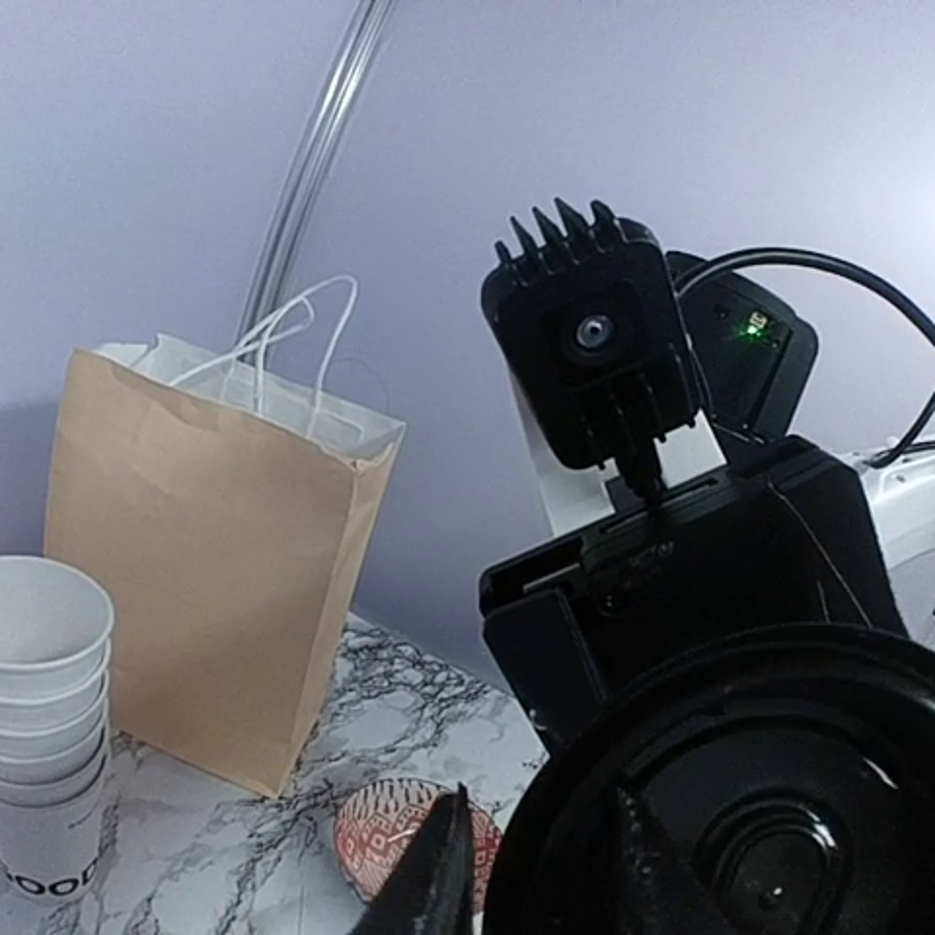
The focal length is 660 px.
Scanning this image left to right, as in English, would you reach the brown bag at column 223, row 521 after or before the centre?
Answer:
before
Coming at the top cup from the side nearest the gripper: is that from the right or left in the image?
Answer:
right
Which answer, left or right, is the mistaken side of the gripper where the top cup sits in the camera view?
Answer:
right
